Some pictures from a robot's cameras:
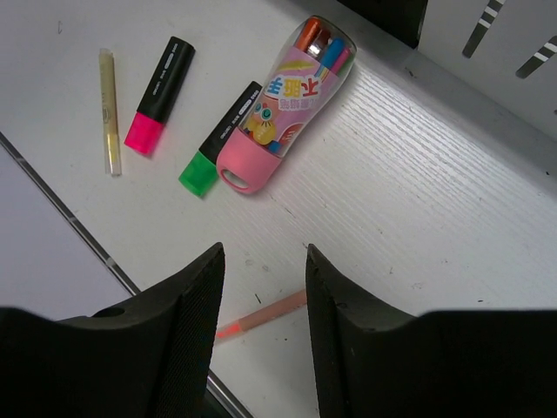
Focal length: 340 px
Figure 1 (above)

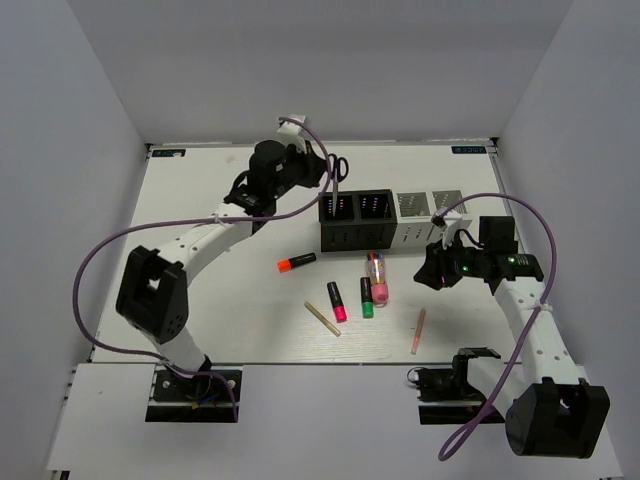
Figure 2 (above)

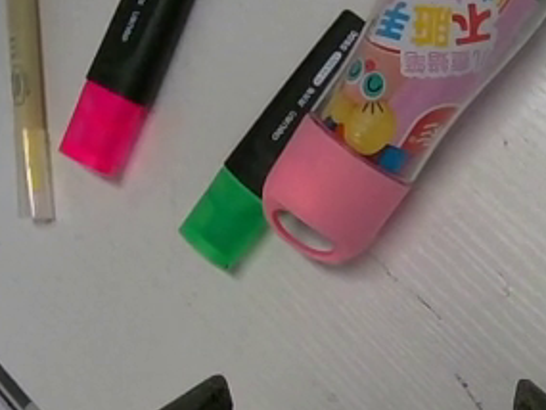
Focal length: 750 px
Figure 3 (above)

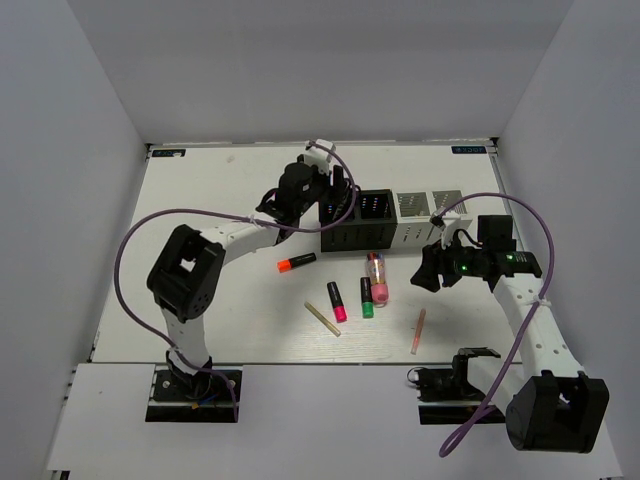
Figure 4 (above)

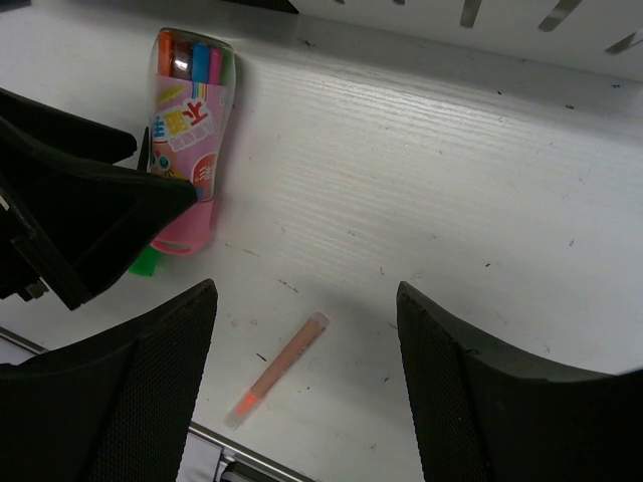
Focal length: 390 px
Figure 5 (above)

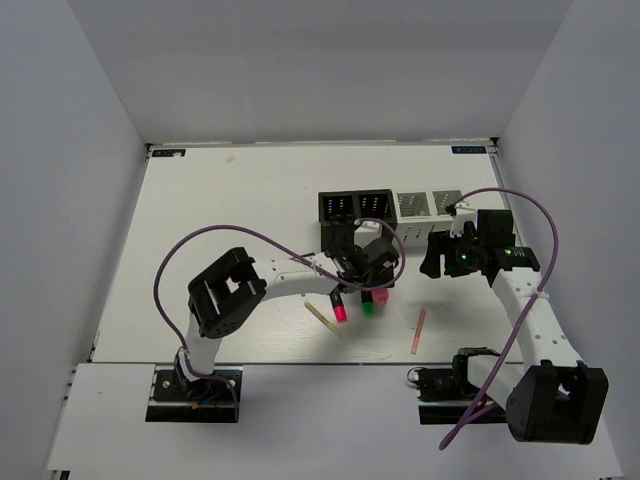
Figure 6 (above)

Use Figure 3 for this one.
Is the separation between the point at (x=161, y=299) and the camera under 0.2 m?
No.
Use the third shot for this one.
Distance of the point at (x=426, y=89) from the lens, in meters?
0.236 m.
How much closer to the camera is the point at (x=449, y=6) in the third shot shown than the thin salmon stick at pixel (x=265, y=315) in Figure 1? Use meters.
0.059 m.
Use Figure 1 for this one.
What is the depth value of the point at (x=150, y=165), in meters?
0.319 m.
